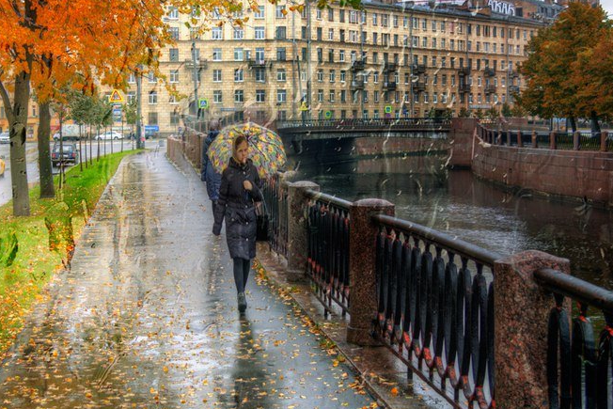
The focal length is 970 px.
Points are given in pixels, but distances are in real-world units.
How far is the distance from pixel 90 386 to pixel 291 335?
2539mm

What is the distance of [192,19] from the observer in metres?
17.1

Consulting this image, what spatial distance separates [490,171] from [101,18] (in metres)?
46.3

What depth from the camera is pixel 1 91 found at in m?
24.8

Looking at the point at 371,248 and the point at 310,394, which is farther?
the point at 371,248

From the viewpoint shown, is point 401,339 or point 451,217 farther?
point 451,217

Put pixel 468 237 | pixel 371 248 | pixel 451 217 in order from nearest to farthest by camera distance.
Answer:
pixel 371 248, pixel 468 237, pixel 451 217

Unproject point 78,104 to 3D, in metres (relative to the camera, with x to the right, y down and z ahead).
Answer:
(-13.18, -5.76, 55.27)

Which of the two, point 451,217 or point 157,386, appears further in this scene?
point 451,217

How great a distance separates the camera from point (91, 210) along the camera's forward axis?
24445 mm

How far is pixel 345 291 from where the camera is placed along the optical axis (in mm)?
9920

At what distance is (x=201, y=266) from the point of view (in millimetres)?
14346

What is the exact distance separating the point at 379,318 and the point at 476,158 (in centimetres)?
6050

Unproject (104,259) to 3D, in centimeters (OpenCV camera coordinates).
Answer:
(-321, 87, 1527)

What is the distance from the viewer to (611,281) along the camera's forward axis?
2189cm

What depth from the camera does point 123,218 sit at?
72.9ft

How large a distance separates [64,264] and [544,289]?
1097 centimetres

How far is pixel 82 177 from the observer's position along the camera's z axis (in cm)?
4119

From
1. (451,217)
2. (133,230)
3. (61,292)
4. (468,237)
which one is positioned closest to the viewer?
(61,292)

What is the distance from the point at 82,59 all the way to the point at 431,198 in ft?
101

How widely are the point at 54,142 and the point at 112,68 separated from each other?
51.0m

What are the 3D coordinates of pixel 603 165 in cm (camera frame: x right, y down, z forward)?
(1280, -171, 4267)

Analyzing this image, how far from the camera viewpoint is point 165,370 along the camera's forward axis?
8001 millimetres
